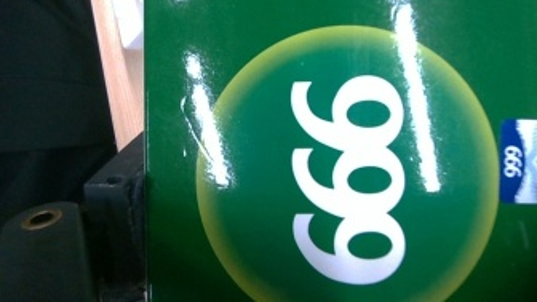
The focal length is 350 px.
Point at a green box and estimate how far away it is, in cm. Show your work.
Pixel: (344, 53)
Edges: (146, 121), (506, 120)
Apparent span = sqrt((506 - 146)^2 + (121 - 120)^2) = 360 px
Real span: about 6.9 cm
Depth = focal length * real span / apparent span = 350 * 6.9 / 360 = 6.7 cm
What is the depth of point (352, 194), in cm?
6.6
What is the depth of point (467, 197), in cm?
6.6
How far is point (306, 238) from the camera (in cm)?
6.6
